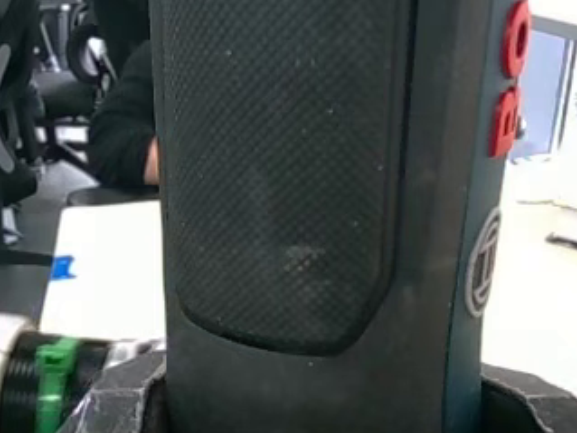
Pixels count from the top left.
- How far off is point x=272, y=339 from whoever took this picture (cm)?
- 6.7 cm
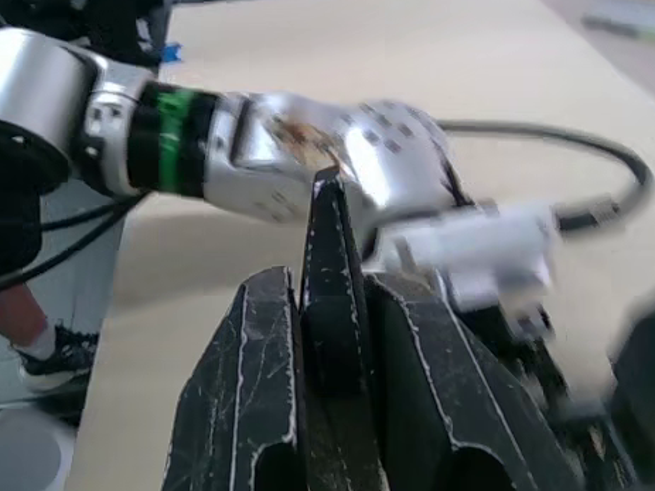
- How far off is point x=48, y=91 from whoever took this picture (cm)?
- 25.0 cm
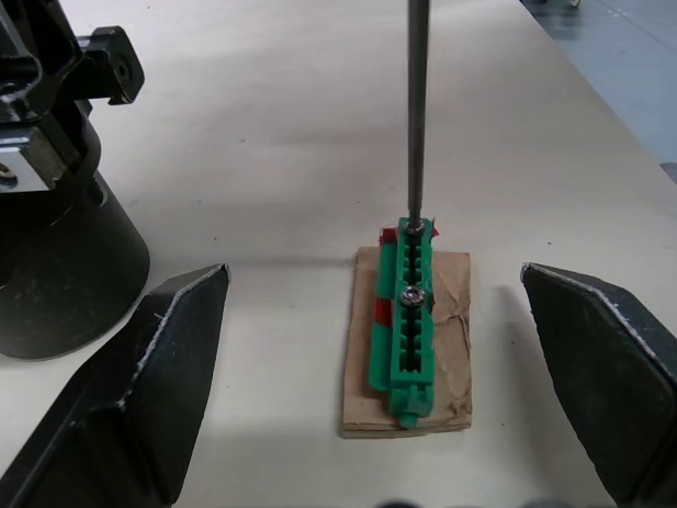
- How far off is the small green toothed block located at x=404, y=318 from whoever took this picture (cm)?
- 9.4 cm
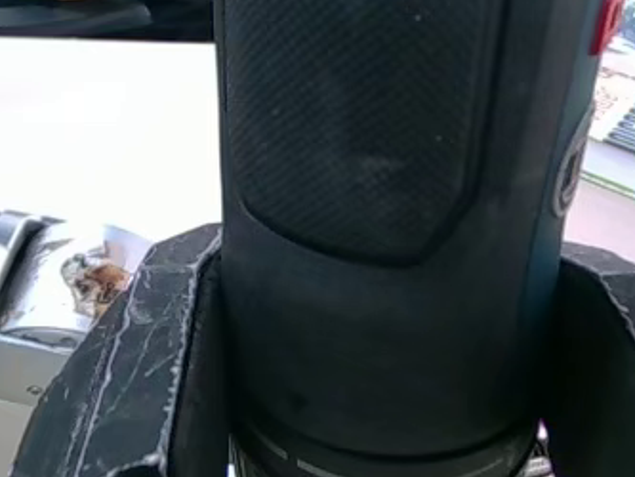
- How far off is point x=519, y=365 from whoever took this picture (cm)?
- 7.7 cm
